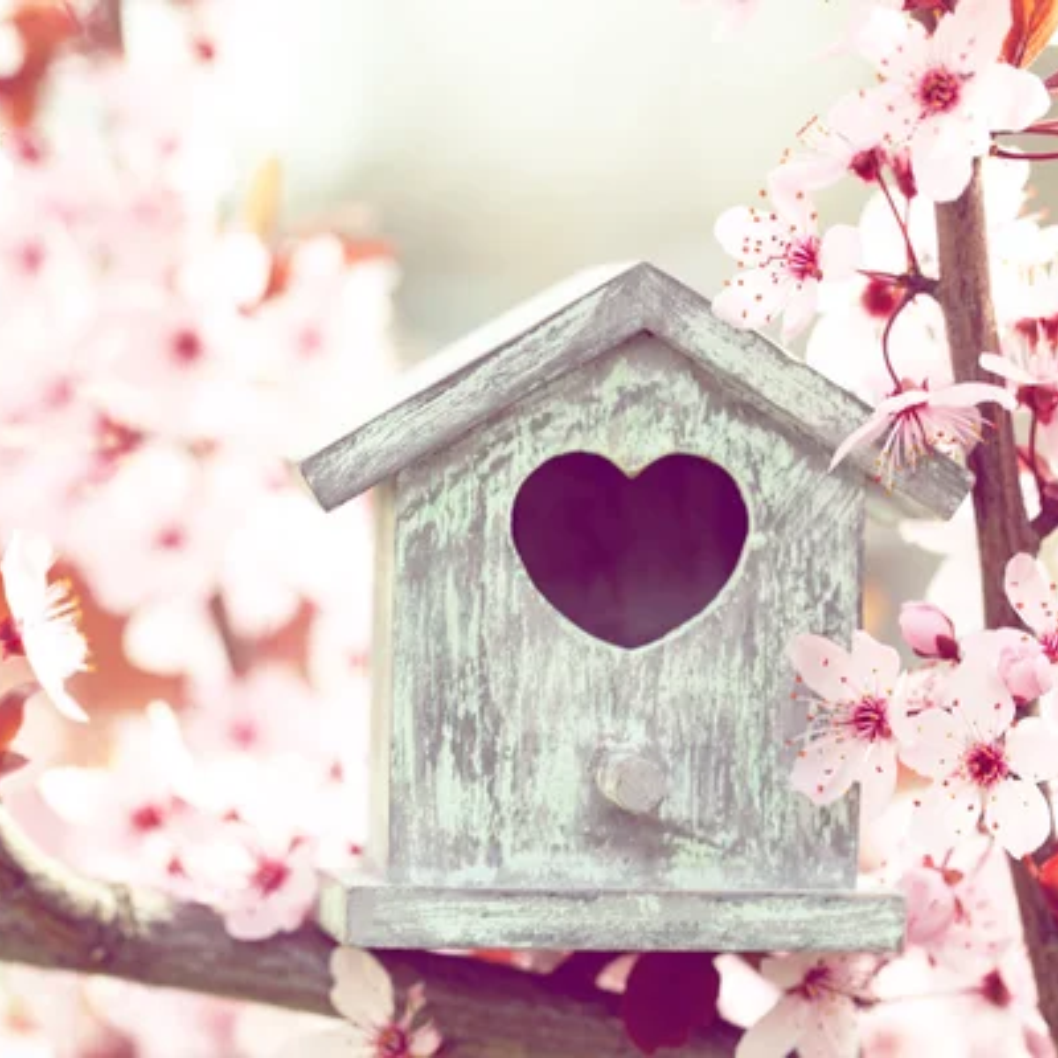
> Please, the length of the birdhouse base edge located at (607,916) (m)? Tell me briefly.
0.087 meters or so.
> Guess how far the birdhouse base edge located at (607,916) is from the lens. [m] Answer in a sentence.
The birdhouse base edge located at (607,916) sits about 0.470 meters away.
